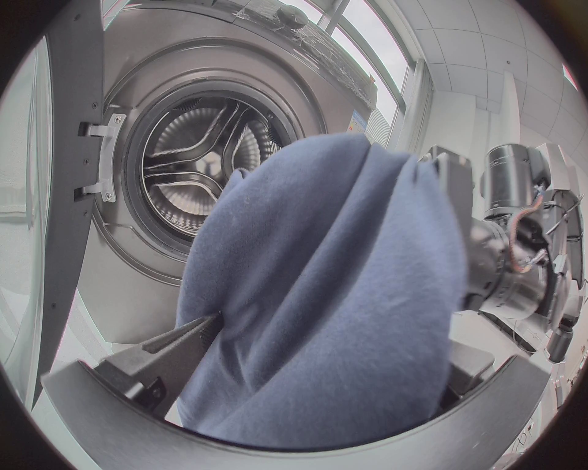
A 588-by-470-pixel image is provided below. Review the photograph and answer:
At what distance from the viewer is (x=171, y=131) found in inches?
13.93

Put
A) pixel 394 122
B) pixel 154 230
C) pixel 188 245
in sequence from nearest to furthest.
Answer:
pixel 154 230
pixel 188 245
pixel 394 122

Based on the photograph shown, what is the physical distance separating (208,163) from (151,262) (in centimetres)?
34.9

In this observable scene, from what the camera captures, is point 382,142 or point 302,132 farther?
point 382,142

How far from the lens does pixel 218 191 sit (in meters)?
0.50

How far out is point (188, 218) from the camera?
18.80 inches

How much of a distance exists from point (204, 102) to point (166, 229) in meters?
0.41

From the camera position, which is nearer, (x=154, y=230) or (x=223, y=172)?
(x=154, y=230)

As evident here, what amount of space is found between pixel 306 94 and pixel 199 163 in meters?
0.37

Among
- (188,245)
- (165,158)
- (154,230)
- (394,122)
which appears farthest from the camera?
(394,122)

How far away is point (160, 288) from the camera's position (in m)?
0.25

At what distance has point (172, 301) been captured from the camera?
10.67 inches

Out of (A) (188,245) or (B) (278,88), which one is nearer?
(B) (278,88)

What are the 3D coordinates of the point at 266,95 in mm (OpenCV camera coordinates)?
(-46, -232, 212)

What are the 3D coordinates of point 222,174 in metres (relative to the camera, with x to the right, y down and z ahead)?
(-0.238, -0.197, 0.484)

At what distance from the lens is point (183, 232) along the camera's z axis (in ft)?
0.98

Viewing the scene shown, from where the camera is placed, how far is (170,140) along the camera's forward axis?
14.22 inches

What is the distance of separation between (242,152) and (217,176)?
11.8 centimetres

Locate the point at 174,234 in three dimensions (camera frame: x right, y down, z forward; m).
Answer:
(-0.241, 0.000, 0.272)

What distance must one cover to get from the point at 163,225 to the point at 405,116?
240.2 centimetres

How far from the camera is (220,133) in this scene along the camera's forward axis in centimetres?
42.0

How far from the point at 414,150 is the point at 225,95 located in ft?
7.71

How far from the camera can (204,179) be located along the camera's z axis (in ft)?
1.50
